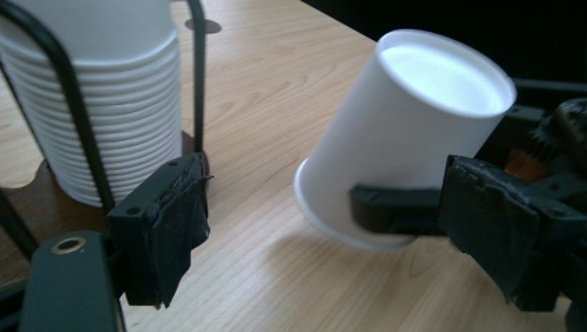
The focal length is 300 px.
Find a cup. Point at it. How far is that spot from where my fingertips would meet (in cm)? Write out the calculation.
Where the fingertips would meet: at (319, 186), depth ≈ 11.4 cm
Cup: at (431, 97), depth ≈ 11.2 cm
Ahead = object depth - fingertip depth = 11.2 - 11.4 = -0.2 cm
Right of the fingertips ≈ 4.2 cm
Down from the fingertips ≈ -3.3 cm
Straight-line distance = sqrt(ahead^2 + right^2 + down^2) = sqrt((-0.2)^2 + 4.2^2 + (-3.3)^2) = 5.3 cm
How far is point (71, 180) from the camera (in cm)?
16.9
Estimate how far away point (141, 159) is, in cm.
16.7
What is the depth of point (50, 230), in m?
0.166
